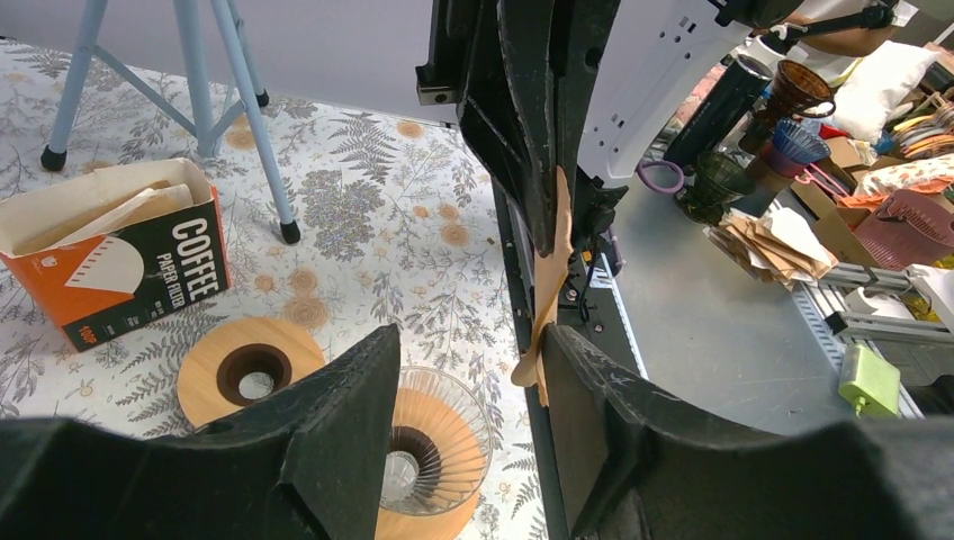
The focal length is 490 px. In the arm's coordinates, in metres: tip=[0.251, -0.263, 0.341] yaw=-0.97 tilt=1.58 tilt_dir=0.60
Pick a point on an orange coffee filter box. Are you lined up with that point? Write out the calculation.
Orange coffee filter box: at (110, 236)
Going straight down, the gripper lands: below the image
Offset right in the image ≈ -0.227 m
Offset up in the image ≈ 0.170 m
Image right, in the arm's axes = (cos(yaw), sin(yaw)) = (cos(-0.97), sin(-0.97)) = (0.565, -0.825)
Image up, in the arm's axes = (-sin(yaw), cos(yaw)) = (0.825, 0.565)
Move = offset right × image right + offset up × image up = -0.227 × (0.565, -0.825) + 0.170 × (0.825, 0.565) = (0.012, 0.283) m
Goal = tip + move = (0.251, -0.263) + (0.012, 0.283) = (0.263, 0.020) m
Distance to move = √(0.012² + 0.283²) = 0.283 m
Lined up (within 0.02 m)? 0.283 ≥ 0.02, so no
